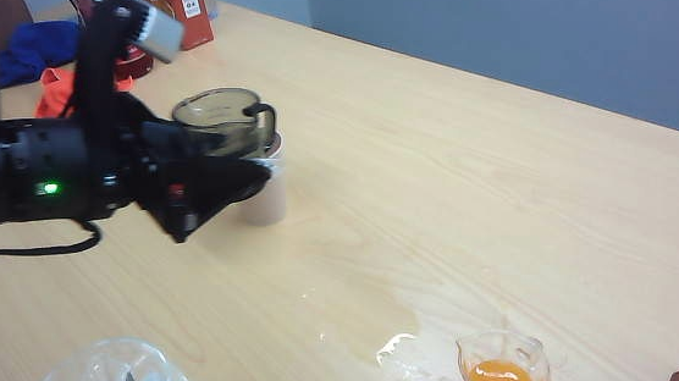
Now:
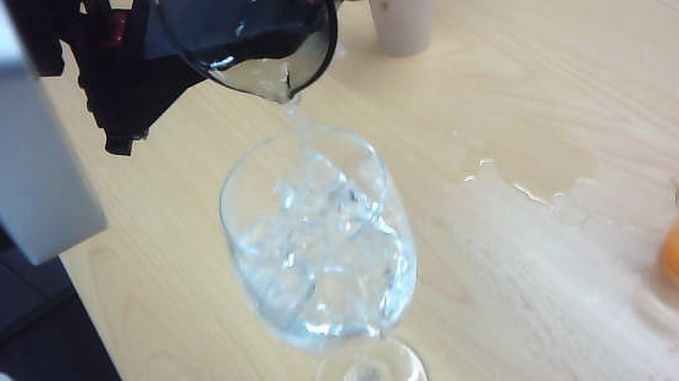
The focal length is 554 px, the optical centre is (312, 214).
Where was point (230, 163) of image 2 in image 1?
[95, 333]
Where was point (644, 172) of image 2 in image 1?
[453, 329]
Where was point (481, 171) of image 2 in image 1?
[323, 333]
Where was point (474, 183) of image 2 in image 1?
[316, 345]
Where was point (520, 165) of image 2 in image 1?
[355, 326]
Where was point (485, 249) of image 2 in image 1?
out of view
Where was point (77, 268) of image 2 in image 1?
out of view
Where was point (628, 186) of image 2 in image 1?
[440, 342]
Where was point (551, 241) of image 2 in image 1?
out of view
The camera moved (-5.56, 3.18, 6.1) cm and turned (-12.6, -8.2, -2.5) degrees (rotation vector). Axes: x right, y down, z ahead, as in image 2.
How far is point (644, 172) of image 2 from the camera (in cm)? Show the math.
In image 1: (453, 329)
Lens distortion: small
Without the rotation = (453, 329) rotated by (12.6, 8.2, 2.5) degrees = (534, 216)
Parallax in x = 534 - 644 = -110 px
Pixels from centre = 534 - 312 = 222 px
Depth = (focal length * move right - pixels from centre * move ahead) / parallax = (554 * (-5.56) - 222 * 6.1) / (-110) = (-3080.24 - 1354.2) / (-110) = -4434.44 / (-110) = 40.3 cm
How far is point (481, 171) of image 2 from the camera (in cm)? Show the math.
In image 1: (323, 333)
Lens distortion: small
Without the rotation = (323, 333) rotated by (12.6, 8.2, 2.5) degrees = (400, 212)
Parallax in x = 400 - 481 = -81 px
Pixels from centre = 400 - 312 = 88 px
Depth = (focal length * move right - pixels from centre * move ahead) / parallax = (554 * (-5.56) - 88 * 6.1) / (-81) = (-3080.24 - 536.8) / (-81) = -3617.04 / (-81) = 44.7 cm
